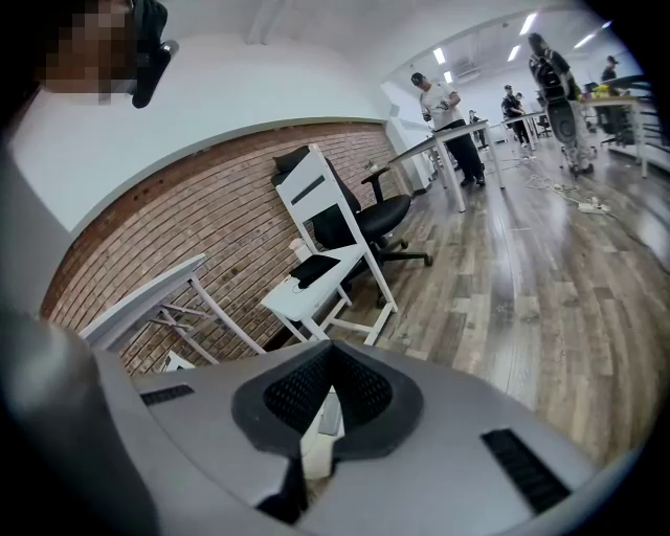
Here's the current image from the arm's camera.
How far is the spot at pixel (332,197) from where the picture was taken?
588 millimeters.
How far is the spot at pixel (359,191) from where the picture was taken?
1609 millimeters.
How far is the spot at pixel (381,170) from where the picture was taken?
910 millimeters.
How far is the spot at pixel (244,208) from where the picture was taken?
927 millimeters.
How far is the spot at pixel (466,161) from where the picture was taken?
1472 millimeters.
